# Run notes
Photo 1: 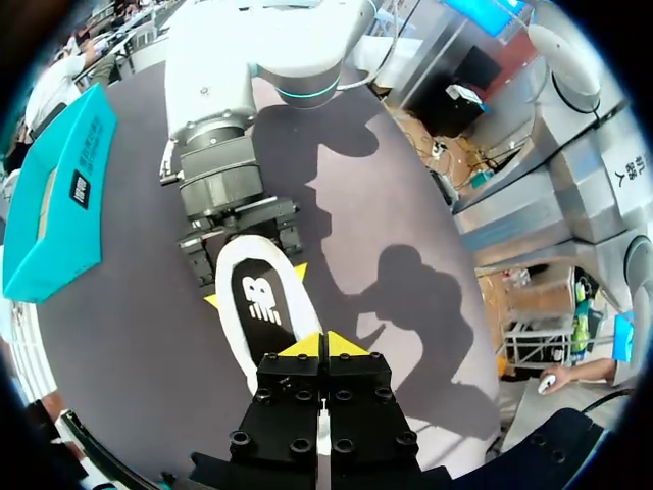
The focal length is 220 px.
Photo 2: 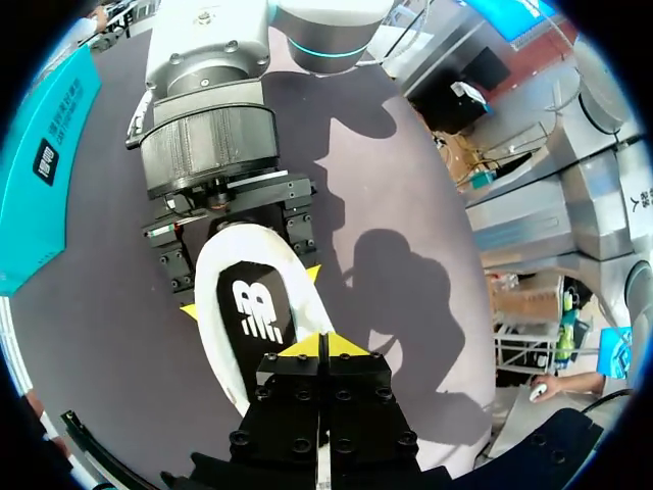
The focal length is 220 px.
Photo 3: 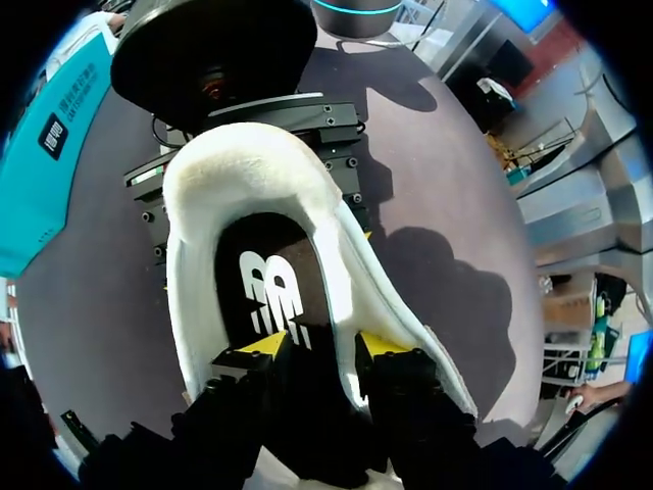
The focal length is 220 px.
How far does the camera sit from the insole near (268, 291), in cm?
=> The insole near (268, 291) appears at a camera distance of 10.8 cm.
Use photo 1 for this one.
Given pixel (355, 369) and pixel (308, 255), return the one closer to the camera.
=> Out of pixel (355, 369) and pixel (308, 255), closest to the camera is pixel (355, 369).
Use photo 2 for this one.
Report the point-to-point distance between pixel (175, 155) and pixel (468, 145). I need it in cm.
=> Measured in 3D, the distance from pixel (175, 155) to pixel (468, 145) is 267.0 cm.
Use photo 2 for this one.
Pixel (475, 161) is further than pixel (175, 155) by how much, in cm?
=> The front-to-back separation from pixel (175, 155) back to pixel (475, 161) is 163.6 cm.
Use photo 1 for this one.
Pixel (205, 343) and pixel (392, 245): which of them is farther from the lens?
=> Of pixel (205, 343) and pixel (392, 245), the one farther from the camera is pixel (392, 245).
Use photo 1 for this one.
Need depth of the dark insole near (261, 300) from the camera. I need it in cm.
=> The dark insole near (261, 300) lies at roughly 22.4 cm from the camera.
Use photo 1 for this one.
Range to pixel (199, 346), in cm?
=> Pixel (199, 346) has a depth from the camera of 22.7 cm.
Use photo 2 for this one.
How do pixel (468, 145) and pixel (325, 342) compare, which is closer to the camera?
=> Of pixel (468, 145) and pixel (325, 342), the camera is closer to pixel (325, 342).
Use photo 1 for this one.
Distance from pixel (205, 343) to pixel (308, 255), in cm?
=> The real-world distance between pixel (308, 255) and pixel (205, 343) is approximately 18.6 cm.
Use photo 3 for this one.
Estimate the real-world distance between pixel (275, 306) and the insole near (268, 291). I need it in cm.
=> The insole near (268, 291) lies at a distance from pixel (275, 306) of about 0.9 cm.
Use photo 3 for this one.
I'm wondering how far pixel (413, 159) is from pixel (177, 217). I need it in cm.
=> The real-world distance between pixel (177, 217) and pixel (413, 159) is approximately 22.6 cm.
